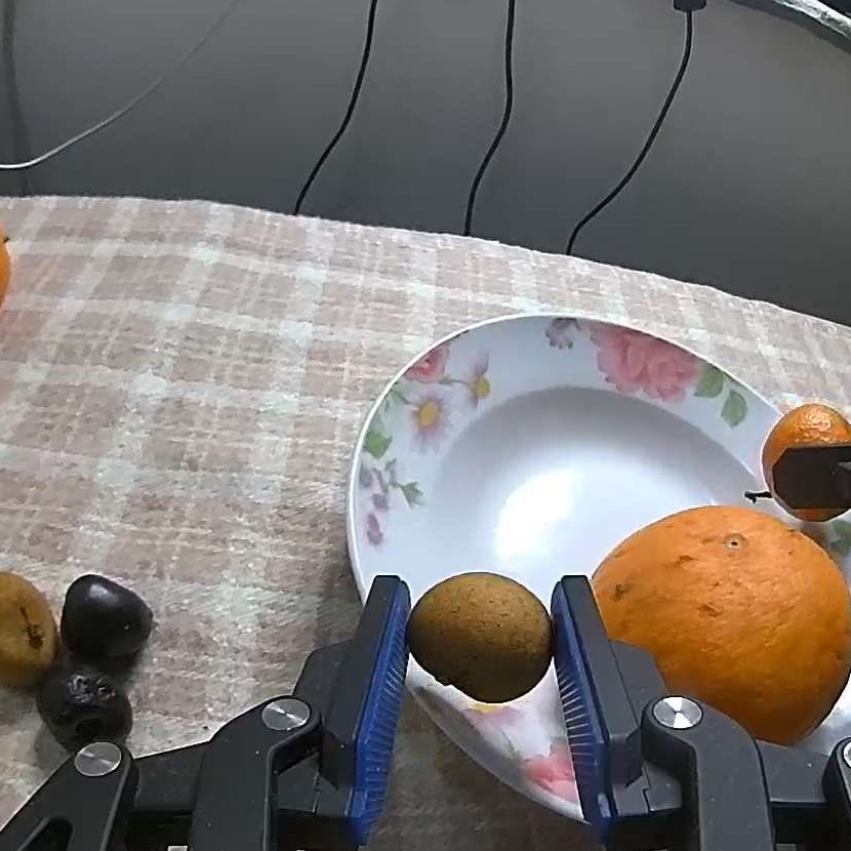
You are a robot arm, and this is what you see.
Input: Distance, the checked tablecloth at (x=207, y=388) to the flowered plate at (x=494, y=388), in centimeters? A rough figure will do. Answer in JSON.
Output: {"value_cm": 10}
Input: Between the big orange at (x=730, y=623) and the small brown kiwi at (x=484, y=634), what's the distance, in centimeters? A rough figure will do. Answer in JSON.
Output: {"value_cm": 5}
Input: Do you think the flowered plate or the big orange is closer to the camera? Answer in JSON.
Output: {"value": "big orange"}
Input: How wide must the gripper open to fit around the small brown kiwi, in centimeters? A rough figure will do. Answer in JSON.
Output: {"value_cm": 3}
